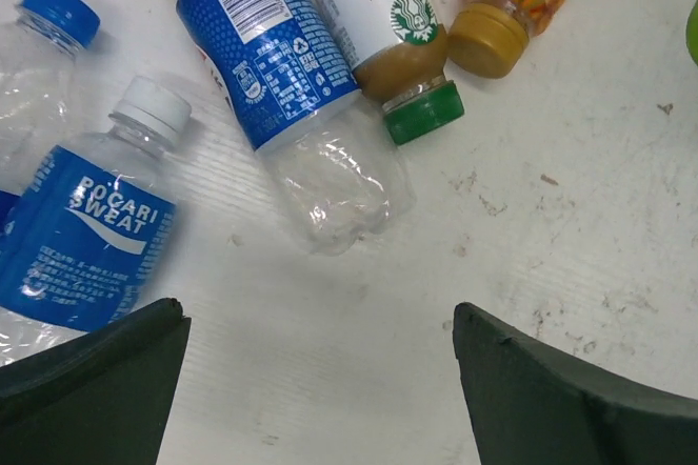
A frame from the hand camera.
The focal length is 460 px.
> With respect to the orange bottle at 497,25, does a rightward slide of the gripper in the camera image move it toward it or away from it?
toward it
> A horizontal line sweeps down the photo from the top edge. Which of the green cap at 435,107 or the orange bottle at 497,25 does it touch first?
the orange bottle
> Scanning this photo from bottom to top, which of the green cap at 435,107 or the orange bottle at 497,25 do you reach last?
the orange bottle
